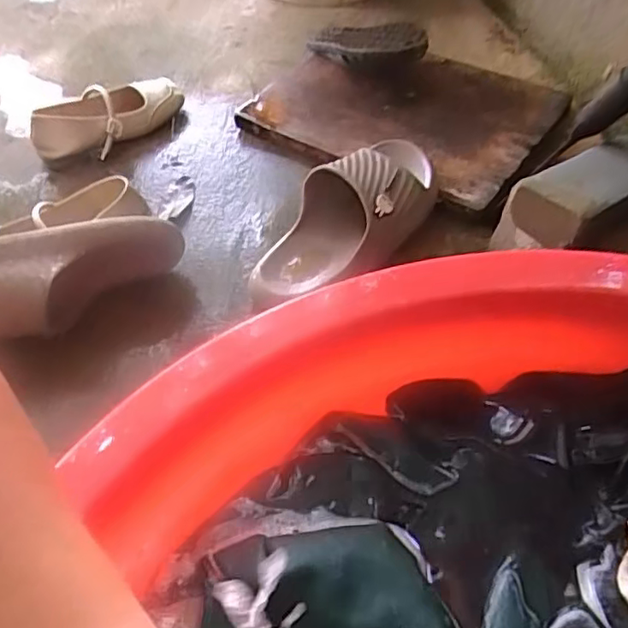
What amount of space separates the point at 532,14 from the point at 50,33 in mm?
753

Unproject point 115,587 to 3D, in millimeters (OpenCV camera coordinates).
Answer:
(-83, 114, 257)

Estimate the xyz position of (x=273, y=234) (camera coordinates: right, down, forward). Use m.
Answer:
(-0.046, -0.090, 0.694)

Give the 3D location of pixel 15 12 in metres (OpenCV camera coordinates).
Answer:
(-0.492, -0.498, 1.020)

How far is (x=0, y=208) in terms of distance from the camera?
74.1cm

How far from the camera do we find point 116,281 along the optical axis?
2.050 ft

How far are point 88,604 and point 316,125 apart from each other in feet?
2.112

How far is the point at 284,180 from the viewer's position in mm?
760

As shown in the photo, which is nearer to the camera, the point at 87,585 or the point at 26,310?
the point at 87,585

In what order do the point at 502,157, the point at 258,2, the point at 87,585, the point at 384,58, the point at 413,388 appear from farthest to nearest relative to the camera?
1. the point at 258,2
2. the point at 384,58
3. the point at 502,157
4. the point at 413,388
5. the point at 87,585

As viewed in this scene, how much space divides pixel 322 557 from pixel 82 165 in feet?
2.025

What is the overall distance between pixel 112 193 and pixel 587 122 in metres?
0.502

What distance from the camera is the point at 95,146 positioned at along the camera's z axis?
0.775 metres

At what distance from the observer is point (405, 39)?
827 millimetres

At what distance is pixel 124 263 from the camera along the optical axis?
0.607 meters

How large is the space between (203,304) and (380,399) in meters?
0.271

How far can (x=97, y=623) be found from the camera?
240 mm

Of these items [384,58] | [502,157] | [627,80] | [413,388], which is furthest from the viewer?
[384,58]

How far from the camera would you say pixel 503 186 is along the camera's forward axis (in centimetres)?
72.1

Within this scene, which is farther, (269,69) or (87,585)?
(269,69)

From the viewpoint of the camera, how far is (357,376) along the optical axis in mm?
440

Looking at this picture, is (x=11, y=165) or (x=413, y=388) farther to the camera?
(x=11, y=165)

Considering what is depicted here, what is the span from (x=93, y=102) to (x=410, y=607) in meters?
0.680
